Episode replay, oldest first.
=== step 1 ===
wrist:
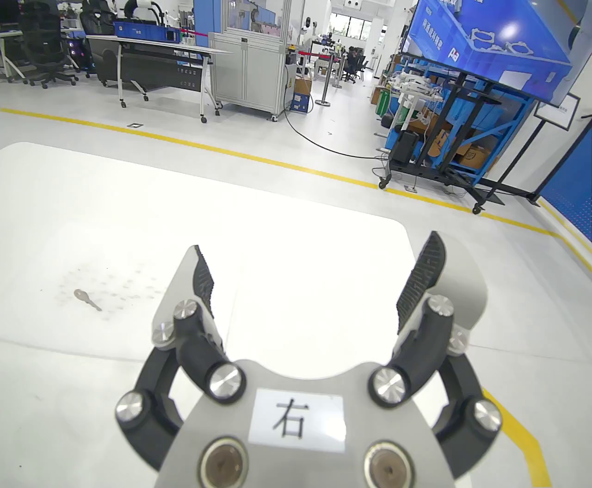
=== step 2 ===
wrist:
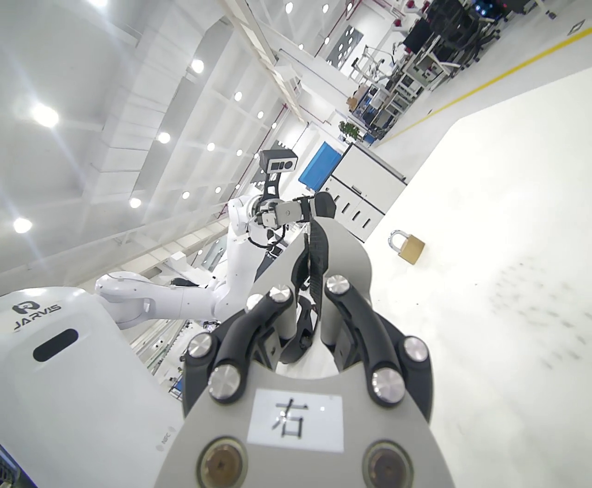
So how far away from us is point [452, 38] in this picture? 3.06 m.
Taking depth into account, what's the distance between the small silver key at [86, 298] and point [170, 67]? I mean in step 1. 2.99 m.
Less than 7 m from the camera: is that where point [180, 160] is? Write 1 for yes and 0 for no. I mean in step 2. 1
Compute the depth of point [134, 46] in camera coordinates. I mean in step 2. 2.34 m.
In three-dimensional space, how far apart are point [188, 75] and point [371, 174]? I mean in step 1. 2.30 m.
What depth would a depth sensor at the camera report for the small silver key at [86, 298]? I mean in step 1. 0.27 m.
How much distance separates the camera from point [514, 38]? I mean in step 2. 2.22 m.
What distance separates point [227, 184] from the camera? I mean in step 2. 6.10 m.
